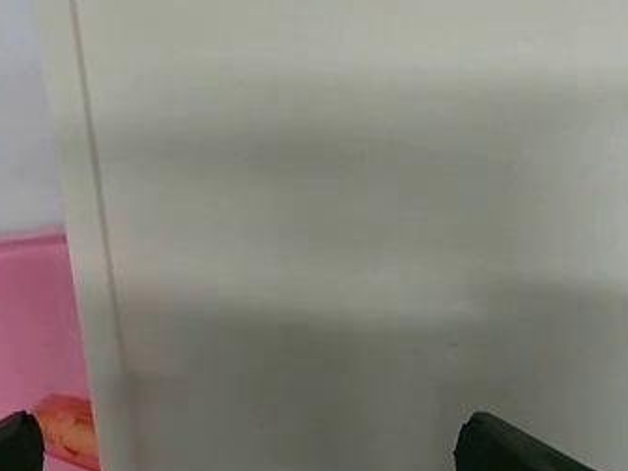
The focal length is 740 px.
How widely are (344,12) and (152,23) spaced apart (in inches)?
1.75

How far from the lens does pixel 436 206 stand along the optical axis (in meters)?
0.161

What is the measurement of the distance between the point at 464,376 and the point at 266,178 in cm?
6.2

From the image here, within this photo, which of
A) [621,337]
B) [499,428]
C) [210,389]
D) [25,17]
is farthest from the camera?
[25,17]

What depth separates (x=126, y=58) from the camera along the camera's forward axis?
17.4cm

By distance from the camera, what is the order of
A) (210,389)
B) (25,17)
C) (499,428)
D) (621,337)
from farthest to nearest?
1. (25,17)
2. (210,389)
3. (621,337)
4. (499,428)

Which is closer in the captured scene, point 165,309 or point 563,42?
point 563,42

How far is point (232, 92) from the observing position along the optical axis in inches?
6.65

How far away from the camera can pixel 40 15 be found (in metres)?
0.177

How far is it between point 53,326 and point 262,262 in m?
0.132

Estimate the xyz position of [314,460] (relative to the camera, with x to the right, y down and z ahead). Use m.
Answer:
(0.000, 0.053, 0.169)

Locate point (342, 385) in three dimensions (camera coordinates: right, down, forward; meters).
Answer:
(0.007, 0.035, 0.167)

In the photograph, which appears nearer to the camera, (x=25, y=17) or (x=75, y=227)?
(x=75, y=227)

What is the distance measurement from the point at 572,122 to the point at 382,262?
0.047m

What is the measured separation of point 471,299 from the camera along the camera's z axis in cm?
16.0

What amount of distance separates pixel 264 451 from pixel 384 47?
0.311ft

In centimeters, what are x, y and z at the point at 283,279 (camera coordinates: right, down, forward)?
(-0.7, 1.0, 16.9)

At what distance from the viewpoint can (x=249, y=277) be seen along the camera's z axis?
0.170 meters

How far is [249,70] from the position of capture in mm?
168

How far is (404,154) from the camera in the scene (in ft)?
0.530

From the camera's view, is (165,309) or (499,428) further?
(165,309)

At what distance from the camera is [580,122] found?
0.154 metres

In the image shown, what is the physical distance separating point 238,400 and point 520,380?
0.064 meters
